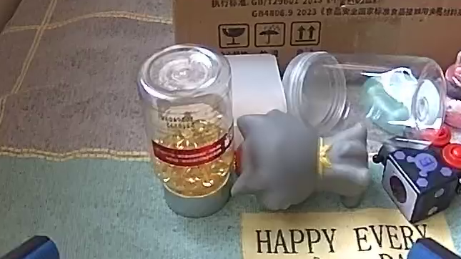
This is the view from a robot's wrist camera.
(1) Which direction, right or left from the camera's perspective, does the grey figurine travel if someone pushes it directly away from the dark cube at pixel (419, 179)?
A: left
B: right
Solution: A
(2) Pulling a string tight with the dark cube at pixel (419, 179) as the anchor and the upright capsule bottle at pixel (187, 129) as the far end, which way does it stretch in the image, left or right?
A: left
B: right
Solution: A
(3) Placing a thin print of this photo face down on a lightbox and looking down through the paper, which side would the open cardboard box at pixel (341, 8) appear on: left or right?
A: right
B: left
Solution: B
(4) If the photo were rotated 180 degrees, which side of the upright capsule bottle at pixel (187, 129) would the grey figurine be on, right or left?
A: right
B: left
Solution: B
